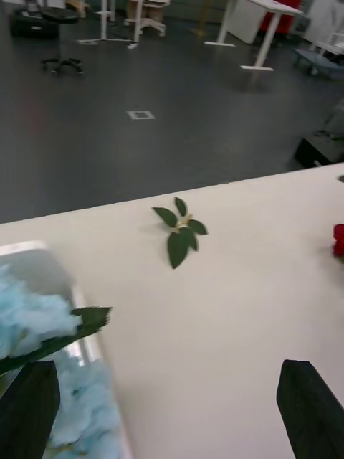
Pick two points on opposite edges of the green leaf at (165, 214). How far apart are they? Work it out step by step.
Physical span ≈ 4.7 cm
Edges: (158, 207), (176, 224)
Span in the image = sqrt((176 - 158)^2 + (224 - 207)^2) = 25 px
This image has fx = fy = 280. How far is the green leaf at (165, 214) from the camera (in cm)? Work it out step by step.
Depth = focal length * physical span / span in the image = 280 * 4.7 / 25 = 52.6 cm
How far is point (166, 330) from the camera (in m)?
0.412
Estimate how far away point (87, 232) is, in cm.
51.0
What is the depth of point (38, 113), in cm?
230.6
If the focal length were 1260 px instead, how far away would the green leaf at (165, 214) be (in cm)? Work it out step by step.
Depth = focal length * physical span / span in the image = 1260 * 4.7 / 25 = 236.9 cm
